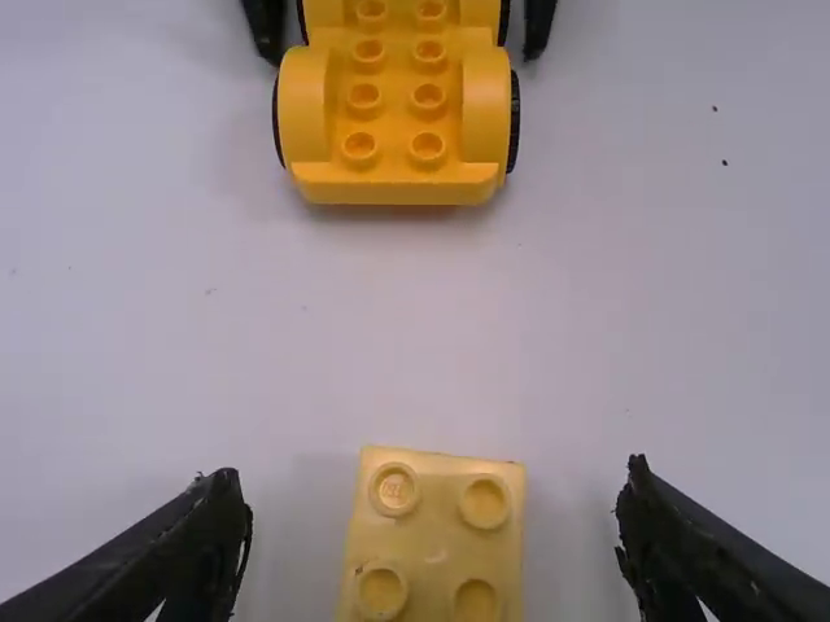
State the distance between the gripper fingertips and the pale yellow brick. Around 0.9 cm
